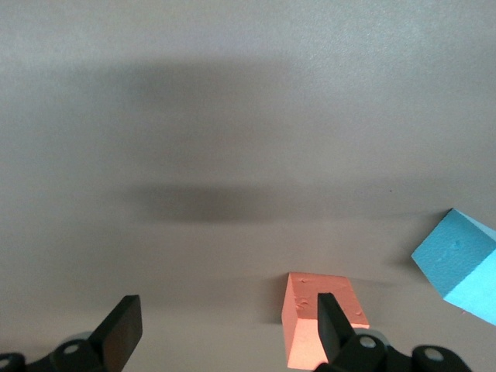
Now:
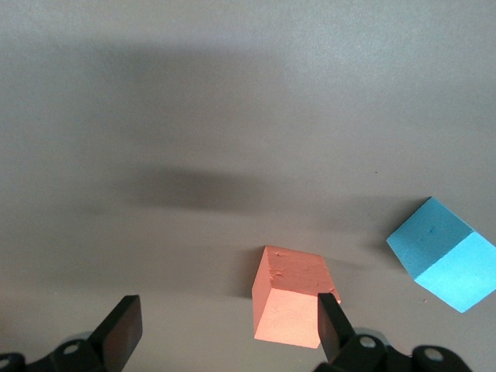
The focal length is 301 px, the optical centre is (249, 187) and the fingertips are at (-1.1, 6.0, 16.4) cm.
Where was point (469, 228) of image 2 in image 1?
[494, 241]
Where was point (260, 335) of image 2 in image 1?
[292, 363]
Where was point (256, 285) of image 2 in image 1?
[284, 312]
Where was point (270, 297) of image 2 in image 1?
[298, 327]
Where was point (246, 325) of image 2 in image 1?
[280, 351]
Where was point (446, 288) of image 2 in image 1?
[480, 305]
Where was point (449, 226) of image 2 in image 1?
[473, 240]
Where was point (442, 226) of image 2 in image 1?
[467, 240]
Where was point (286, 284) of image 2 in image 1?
[312, 312]
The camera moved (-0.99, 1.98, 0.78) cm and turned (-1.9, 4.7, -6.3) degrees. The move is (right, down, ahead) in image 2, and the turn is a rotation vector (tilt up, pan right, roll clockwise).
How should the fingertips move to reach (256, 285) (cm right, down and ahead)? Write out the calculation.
Match in image 1: (284, 312)
Lens distortion: small
Corrected for the turn = (284, 312) rotated by (1.9, -4.7, 6.3) degrees = (246, 302)
Parallax in y = 302 - 285 = 17 px
Pixels from centre = 302 - 187 = 115 px
Depth = (focal length * move down - pixels from centre * move ahead) / parallax = (301 * 1.98 - 115 * 0.78) / 17 = (595.98 - 89.7) / 17 = 506.28 / 17 = 29.8 cm
Right of the camera = (x - centre x) * depth / focal length = (256 - 249) * 29.8 / 301 = 0.7 cm
Down from the camera = (y - centre y) * depth / focal length = (285 - 187) * 29.8 / 301 = 9.7 cm
From the fingertips = (right, down, depth) - fingertips = (0.7, 9.7, 29.8) - (-1.1, 6.0, 16.4) = (1.8, 3.7, 13.4) cm
Between the fingers? no
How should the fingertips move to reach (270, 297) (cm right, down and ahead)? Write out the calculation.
Match in image 1: (298, 327)
Lens distortion: small
Corrected for the turn = (298, 327) rotated by (1.9, -4.7, 6.3) degrees = (258, 317)
Parallax in y = 317 - 297 = 20 px
Pixels from centre = 317 - 187 = 130 px
Depth = (focal length * move down - pixels from centre * move ahead) / parallax = (301 * 1.98 - 130 * 0.78) / 20 = (595.98 - 101.4) / 20 = 494.58 / 20 = 24.7 cm
Right of the camera = (x - centre x) * depth / focal length = (270 - 249) * 24.7 / 301 = 1.7 cm
Down from the camera = (y - centre y) * depth / focal length = (297 - 187) * 24.7 / 301 = 9.0 cm
From the fingertips = (right, down, depth) - fingertips = (1.7, 9.0, 24.7) - (-1.1, 6.0, 16.4) = (2.8, 3.0, 8.3) cm
Between the fingers? no
